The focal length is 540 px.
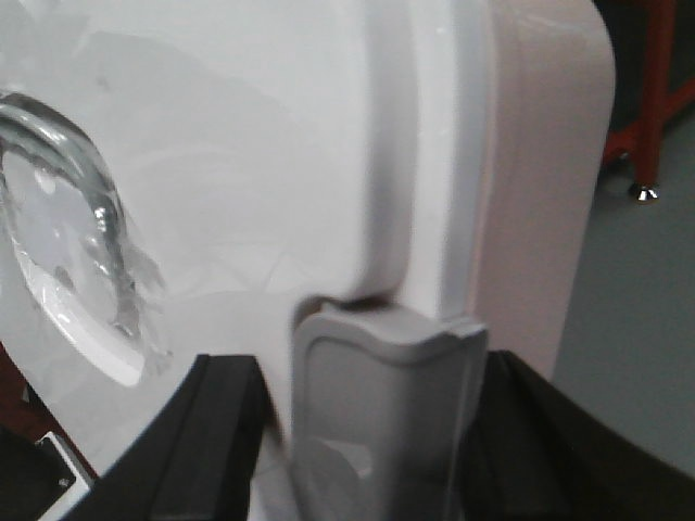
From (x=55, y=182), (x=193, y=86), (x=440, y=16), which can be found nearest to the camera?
(x=440, y=16)

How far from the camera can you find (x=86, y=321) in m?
0.203

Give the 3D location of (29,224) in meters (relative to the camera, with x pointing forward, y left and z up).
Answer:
(0.212, 0.124, 0.007)

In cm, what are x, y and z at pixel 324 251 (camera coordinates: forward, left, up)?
(9.5, 0.4, -0.2)

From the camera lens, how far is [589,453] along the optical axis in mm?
77

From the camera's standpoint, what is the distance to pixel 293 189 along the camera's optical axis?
97 mm

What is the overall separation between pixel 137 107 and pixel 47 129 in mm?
57

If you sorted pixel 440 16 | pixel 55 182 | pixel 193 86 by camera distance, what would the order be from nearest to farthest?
1. pixel 440 16
2. pixel 193 86
3. pixel 55 182

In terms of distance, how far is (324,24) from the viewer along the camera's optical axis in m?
0.081

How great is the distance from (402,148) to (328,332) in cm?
3.4

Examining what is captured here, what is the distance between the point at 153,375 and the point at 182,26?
0.114 metres

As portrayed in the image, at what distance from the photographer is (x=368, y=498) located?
0.102 m

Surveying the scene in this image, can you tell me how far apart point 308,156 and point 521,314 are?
0.053 metres

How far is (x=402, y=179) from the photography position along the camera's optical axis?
8.6 cm

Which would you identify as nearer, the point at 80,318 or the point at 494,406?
the point at 494,406

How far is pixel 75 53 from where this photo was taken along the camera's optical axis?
134mm

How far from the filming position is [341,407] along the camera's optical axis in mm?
95

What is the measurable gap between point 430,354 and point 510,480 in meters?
0.021

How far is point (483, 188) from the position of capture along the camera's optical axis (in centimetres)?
8.7

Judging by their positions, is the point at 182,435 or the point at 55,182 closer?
the point at 182,435

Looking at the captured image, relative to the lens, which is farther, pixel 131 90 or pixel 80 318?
pixel 80 318

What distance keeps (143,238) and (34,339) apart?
169 millimetres

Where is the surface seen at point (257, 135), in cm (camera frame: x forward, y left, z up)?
(10.0, 1.6, 2.0)
